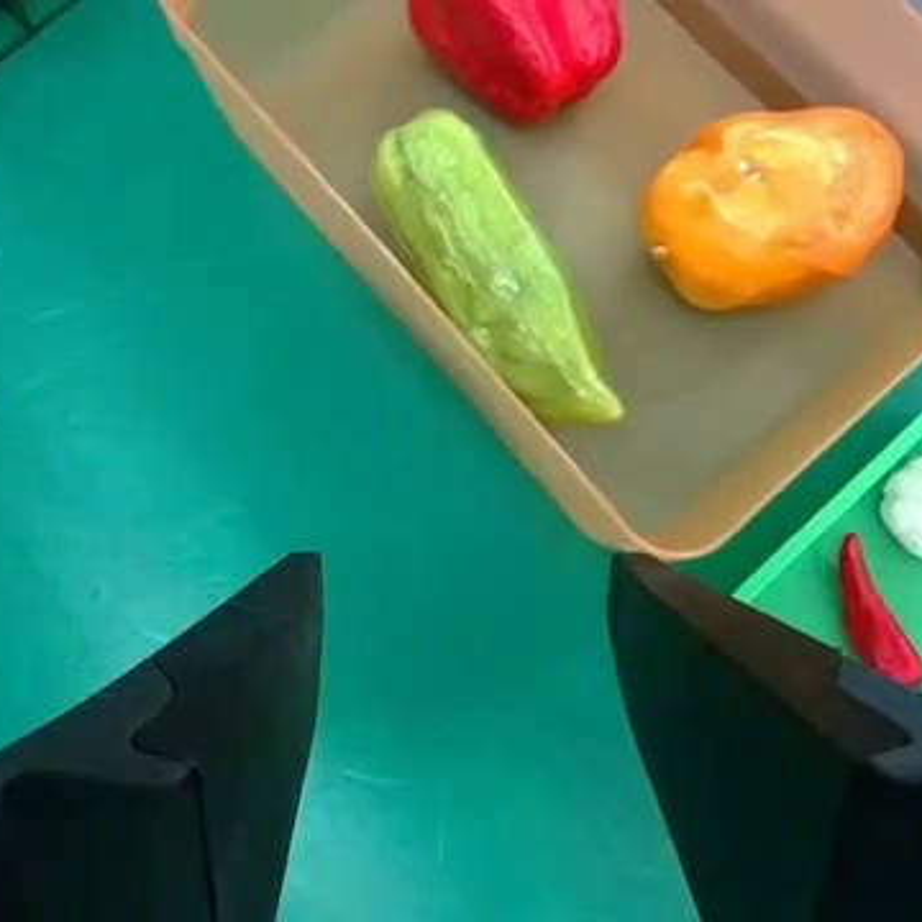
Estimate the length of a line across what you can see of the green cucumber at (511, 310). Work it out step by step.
Real size ≈ 11.7 cm
Edge pixels: (400, 126), (580, 424)
Apparent size = sqrt((580 - 400)^2 + (424 - 126)^2) = 348 px
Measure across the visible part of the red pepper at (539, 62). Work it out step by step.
Real size ≈ 6.6 cm
Edge pixels: (436, 62), (615, 62)
Apparent size = 615 - 436 = 179 px
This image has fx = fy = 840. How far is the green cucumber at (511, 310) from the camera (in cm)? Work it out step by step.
Distance from the camera = focal length * real size / apparent size = 840 * 11.7 / 348 = 28.2 cm
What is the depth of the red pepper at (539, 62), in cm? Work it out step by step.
Distance from the camera = focal length * real size / apparent size = 840 * 6.6 / 179 = 31.0 cm
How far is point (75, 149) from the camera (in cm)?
32.8
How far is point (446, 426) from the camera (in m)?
0.302
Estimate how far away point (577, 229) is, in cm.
31.9
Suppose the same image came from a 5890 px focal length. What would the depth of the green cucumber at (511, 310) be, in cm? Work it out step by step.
Distance from the camera = focal length * real size / apparent size = 5890 * 11.7 / 348 = 198.0 cm
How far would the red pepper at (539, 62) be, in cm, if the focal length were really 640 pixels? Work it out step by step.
Distance from the camera = focal length * real size / apparent size = 640 * 6.6 / 179 = 23.6 cm
